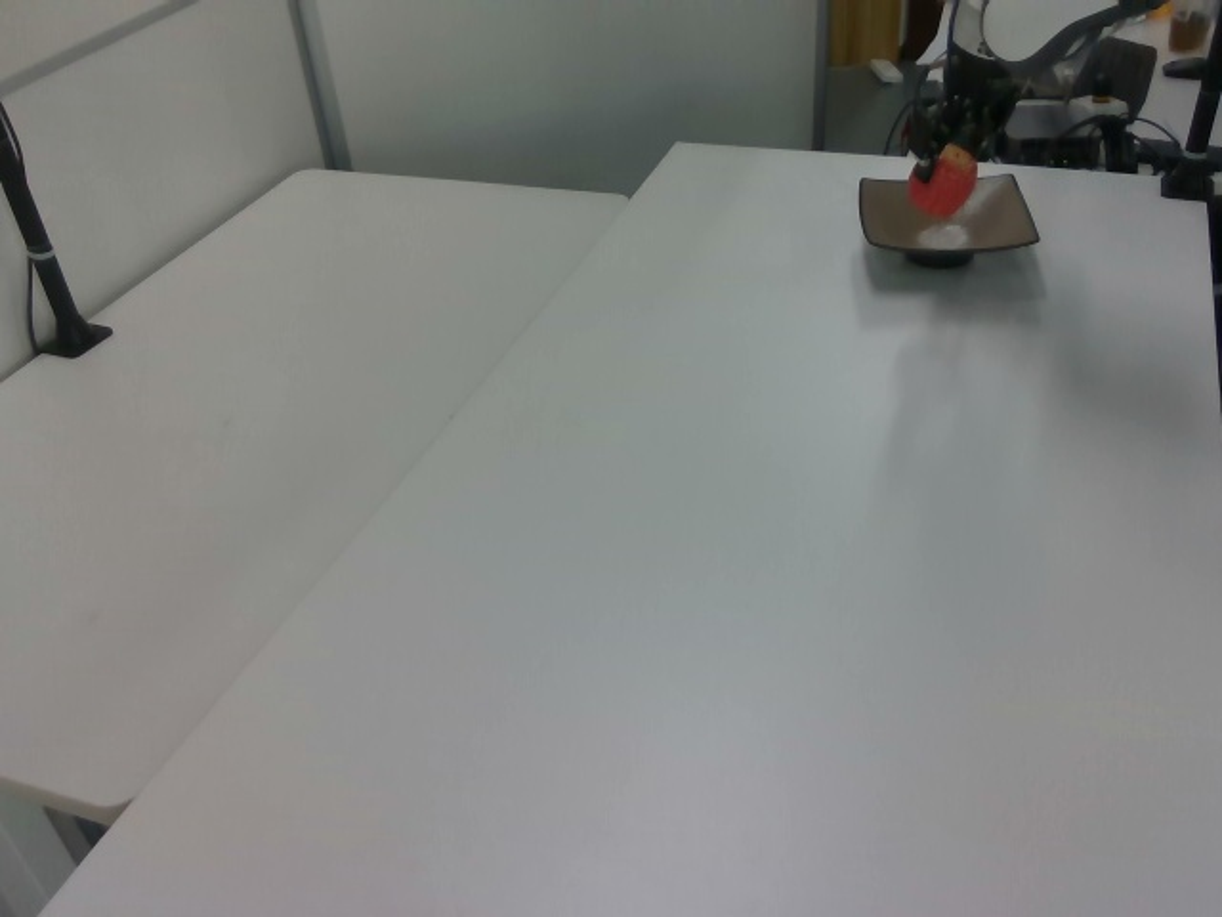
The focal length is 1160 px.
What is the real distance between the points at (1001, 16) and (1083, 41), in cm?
8.6
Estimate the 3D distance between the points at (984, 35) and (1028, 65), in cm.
5.1
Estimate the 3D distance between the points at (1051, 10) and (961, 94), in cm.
23.1
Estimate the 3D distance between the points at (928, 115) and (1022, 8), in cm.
23.3
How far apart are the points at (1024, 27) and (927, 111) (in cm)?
23.2
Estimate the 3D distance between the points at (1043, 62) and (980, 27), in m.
0.069
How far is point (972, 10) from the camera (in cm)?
120.6
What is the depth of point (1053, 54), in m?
1.077
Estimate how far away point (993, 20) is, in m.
1.089
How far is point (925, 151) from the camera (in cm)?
133.1
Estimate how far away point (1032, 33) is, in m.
1.069
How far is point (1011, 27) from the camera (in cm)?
107.8
